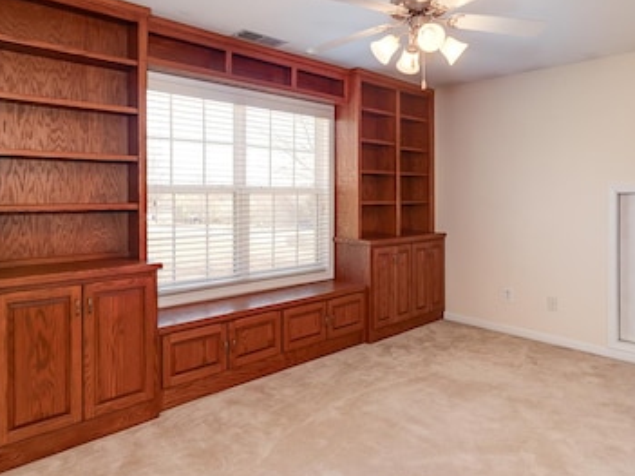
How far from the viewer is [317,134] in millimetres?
4665

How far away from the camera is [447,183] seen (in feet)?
17.7

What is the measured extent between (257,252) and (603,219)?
3090mm

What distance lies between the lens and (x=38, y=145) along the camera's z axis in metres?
2.97

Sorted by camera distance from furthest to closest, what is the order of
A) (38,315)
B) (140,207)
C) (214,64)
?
(214,64), (140,207), (38,315)

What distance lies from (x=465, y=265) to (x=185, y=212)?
3114mm

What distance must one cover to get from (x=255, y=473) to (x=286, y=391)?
1.01 m

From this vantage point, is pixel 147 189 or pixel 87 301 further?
pixel 147 189

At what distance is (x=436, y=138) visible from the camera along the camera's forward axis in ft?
17.9

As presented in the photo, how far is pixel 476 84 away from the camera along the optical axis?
503 cm

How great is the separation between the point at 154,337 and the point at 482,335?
326 centimetres

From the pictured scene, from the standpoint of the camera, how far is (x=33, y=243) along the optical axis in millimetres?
2982

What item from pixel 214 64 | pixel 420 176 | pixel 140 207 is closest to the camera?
pixel 140 207

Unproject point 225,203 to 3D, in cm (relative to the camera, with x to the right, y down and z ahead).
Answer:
(-77, -29, 398)

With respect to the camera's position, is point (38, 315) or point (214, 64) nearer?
point (38, 315)

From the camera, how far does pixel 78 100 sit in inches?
120

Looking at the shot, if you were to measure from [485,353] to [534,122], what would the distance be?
2268 millimetres

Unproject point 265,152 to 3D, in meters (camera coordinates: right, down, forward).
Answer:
(-0.47, -0.76, 4.24)

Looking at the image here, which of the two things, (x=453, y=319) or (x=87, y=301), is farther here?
(x=453, y=319)

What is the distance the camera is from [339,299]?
4.35 meters

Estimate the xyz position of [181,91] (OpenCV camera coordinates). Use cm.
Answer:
(-102, -111, 358)

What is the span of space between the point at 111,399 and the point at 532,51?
4.06 m

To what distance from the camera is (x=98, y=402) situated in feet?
9.30
